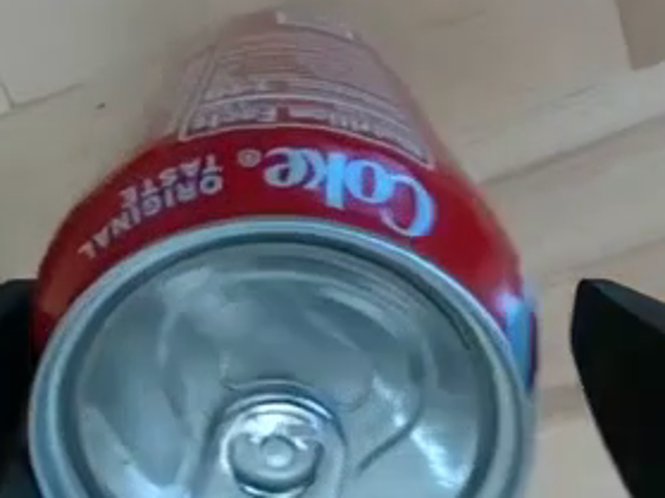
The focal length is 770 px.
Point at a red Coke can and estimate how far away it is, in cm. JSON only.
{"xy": [277, 384], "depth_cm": 8.3}
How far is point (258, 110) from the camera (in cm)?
9.7
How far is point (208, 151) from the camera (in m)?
0.086
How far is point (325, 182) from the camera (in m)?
0.080
